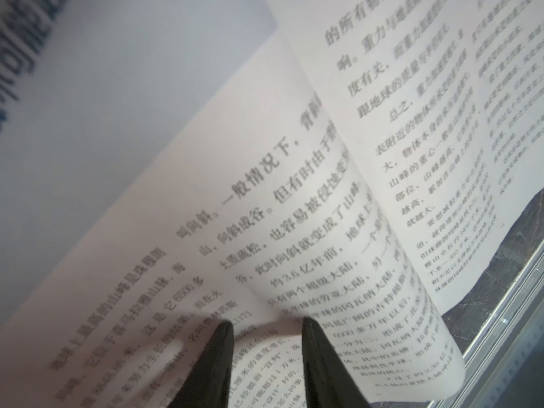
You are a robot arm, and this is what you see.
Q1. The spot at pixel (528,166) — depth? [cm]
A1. Looks like 14.9 centimeters.

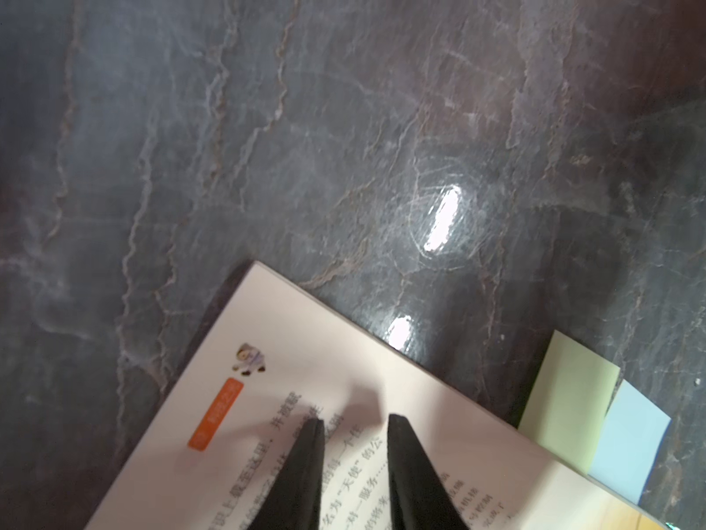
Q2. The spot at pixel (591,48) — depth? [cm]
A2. Looks like 11.8 centimeters.

